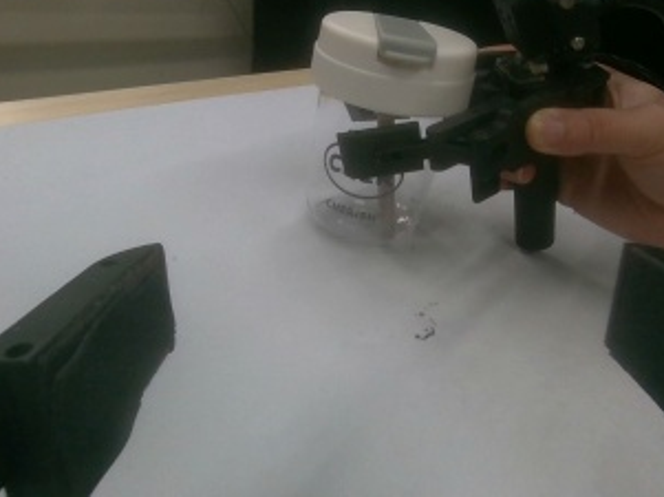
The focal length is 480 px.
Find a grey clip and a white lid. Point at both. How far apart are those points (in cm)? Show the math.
Grey clip: at (404, 40), depth ≈ 20.6 cm
White lid: at (409, 85), depth ≈ 21.3 cm
Offset across the image ≈ 1.7 cm
Depth offset = 21.3 − 20.6 = 0.7 cm
Distance = √(offset across the image² + depth offset²) = √(1.7² + 0.7²) = 1.8 cm
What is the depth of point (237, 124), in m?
0.40
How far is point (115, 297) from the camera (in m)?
0.07
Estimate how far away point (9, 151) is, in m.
0.31
